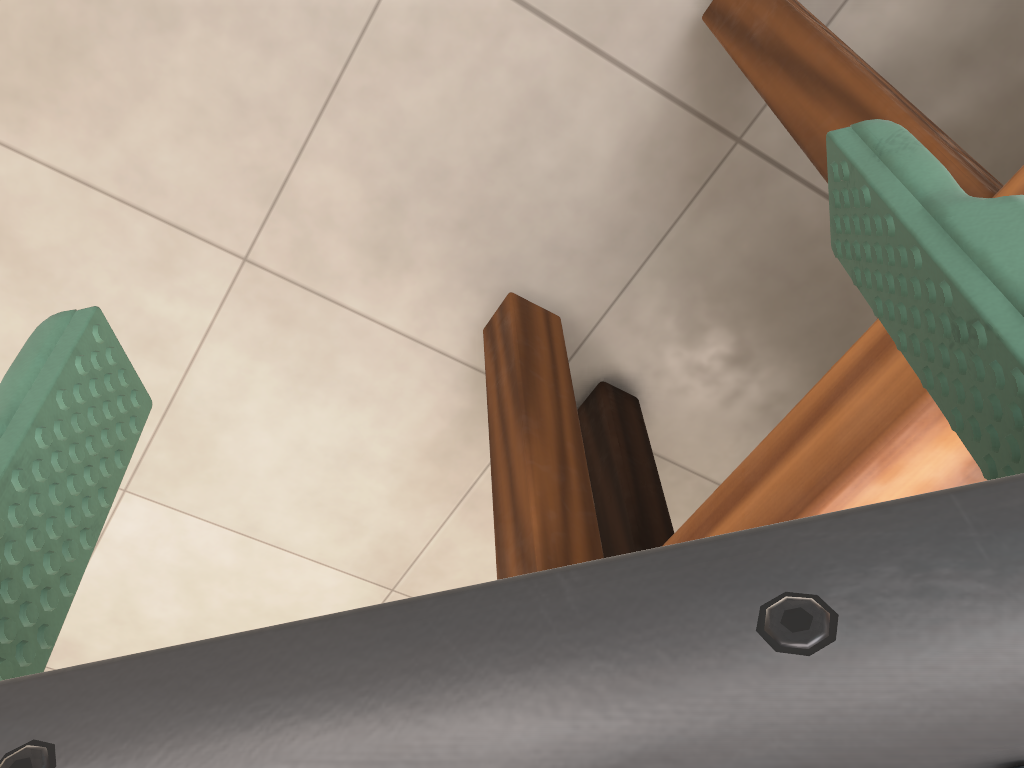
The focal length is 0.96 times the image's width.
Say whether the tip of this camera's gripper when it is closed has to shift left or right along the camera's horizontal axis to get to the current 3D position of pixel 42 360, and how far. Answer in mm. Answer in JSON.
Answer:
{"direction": "left", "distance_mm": 59}

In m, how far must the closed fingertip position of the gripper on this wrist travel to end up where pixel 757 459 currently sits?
0.488

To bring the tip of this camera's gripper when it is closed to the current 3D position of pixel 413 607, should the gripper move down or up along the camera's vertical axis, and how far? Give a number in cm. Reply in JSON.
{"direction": "down", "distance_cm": 3.2}

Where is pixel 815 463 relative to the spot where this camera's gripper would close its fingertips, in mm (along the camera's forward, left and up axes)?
(408, -180, -62)

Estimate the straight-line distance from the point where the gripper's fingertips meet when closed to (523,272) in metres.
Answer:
1.146

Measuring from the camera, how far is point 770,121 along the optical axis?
1188 millimetres

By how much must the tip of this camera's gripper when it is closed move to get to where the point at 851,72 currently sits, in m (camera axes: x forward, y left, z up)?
(0.590, -0.263, 0.218)

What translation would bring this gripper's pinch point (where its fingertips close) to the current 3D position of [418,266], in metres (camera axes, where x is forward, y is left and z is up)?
(1.125, 0.114, 0.136)

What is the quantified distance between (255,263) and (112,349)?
1.152 m

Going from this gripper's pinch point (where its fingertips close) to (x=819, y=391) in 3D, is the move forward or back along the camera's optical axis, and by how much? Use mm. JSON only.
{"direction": "forward", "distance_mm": 432}

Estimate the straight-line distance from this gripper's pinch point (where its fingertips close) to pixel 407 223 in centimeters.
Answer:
111.2

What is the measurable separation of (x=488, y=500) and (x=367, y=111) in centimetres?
63.3

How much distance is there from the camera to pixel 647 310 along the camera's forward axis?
4.378 feet

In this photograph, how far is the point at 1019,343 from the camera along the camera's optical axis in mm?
95

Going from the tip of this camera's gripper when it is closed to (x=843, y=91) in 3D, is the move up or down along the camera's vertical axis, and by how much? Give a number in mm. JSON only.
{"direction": "up", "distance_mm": 204}

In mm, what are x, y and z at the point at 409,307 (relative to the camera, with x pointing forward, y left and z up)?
(1312, 137, 102)

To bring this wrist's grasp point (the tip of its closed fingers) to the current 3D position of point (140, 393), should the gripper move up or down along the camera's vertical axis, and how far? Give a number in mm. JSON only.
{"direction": "down", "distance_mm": 18}

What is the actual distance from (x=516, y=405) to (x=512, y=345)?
0.114 meters

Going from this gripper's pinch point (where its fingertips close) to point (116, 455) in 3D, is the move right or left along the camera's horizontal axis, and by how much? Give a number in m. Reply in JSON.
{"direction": "left", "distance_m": 0.052}

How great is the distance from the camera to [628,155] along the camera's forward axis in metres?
1.204
